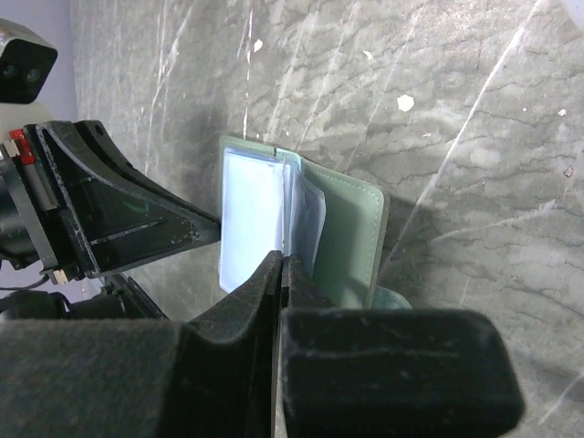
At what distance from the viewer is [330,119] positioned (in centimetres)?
17.9

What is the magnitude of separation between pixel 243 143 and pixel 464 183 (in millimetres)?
149

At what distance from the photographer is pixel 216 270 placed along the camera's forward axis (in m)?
0.286

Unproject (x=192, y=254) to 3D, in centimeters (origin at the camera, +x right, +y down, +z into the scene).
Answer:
(-9.3, 3.3, 31.6)

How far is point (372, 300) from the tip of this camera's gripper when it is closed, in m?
0.048

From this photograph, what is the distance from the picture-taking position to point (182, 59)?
0.291 meters

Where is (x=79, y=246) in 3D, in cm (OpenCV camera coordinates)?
(-13.8, 1.9, 22.4)

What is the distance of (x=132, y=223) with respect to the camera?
0.764ft

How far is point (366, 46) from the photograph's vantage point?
159 millimetres

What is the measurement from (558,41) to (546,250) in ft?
0.212

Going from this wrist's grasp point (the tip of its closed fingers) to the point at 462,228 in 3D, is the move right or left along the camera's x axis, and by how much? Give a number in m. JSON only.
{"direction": "right", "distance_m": 0.065}

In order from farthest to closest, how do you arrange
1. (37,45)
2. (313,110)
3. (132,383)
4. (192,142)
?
1. (192,142)
2. (37,45)
3. (313,110)
4. (132,383)

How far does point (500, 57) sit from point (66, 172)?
0.757 ft

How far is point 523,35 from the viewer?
0.374ft

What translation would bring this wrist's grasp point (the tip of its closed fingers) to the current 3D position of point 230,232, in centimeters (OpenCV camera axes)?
(-4.1, -0.7, 8.2)

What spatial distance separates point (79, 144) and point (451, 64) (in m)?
0.212

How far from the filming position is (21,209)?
8.16 inches

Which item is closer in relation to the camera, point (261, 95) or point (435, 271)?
point (435, 271)

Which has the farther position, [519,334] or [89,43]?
[89,43]

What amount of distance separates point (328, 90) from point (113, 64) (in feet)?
1.187

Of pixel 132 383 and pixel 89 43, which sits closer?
pixel 132 383

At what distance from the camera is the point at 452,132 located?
135 mm

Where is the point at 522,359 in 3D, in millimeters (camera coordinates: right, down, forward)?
(78, 50, 124)

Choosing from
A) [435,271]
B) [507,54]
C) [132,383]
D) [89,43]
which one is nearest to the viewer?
[132,383]

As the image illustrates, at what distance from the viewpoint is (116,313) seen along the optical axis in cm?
42.8

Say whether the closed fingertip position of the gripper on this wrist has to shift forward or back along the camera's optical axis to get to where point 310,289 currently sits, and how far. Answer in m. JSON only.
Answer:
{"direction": "back", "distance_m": 0.048}

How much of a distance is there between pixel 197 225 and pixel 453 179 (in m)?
0.165
